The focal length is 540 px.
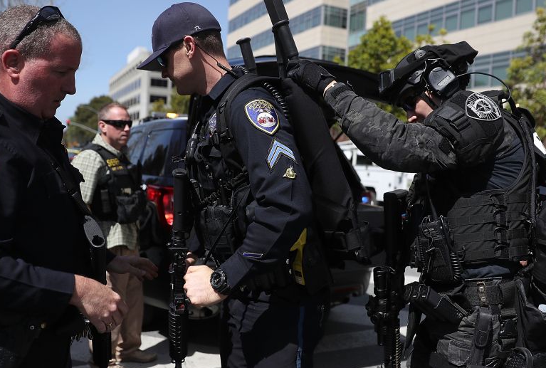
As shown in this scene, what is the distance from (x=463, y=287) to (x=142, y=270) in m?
1.36

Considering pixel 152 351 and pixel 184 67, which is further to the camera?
pixel 152 351

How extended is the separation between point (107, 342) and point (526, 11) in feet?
97.3

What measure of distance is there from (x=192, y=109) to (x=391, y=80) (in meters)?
1.50

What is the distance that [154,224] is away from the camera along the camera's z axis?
13.8 ft

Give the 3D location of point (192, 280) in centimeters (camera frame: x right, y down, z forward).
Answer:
(-29, 34, 194)

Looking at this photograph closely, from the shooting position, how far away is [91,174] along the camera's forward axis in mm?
4032

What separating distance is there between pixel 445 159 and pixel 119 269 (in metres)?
1.40

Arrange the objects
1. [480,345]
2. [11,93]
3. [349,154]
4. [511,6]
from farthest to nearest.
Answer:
[511,6], [349,154], [480,345], [11,93]

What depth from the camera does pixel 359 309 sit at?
233 inches

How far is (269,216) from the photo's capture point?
1.79m

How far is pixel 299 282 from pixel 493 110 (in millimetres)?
1050

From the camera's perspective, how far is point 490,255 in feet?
7.24

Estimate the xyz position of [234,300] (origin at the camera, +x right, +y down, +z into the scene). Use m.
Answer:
(-0.16, 0.47, 2.20)

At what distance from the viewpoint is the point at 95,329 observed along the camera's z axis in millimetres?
2052

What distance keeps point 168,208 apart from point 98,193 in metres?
0.53

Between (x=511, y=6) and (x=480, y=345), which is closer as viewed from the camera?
(x=480, y=345)

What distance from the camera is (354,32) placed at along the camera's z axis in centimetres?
4080

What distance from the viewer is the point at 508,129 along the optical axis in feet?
7.53

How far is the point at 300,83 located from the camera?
2335 mm

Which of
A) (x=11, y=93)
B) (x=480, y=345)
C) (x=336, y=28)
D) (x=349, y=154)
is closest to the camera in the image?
(x=11, y=93)

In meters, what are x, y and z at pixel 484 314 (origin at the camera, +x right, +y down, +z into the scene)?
(0.85, 0.53, 2.17)

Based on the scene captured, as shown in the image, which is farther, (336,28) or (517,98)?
(336,28)
